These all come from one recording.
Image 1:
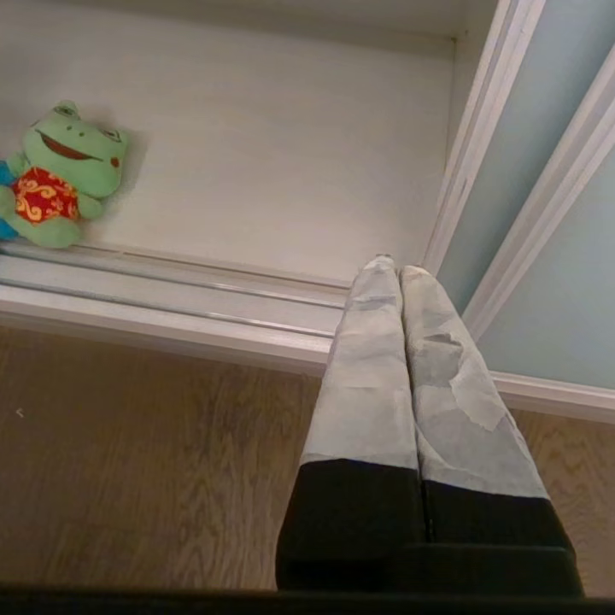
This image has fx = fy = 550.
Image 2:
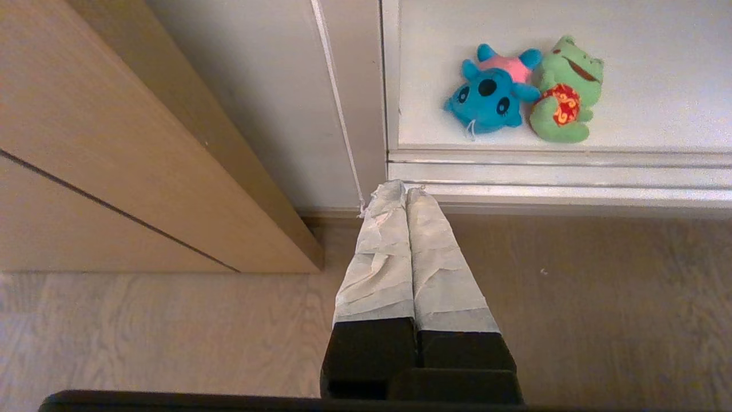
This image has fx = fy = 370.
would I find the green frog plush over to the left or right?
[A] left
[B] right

B

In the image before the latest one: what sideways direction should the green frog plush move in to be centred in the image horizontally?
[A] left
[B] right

B

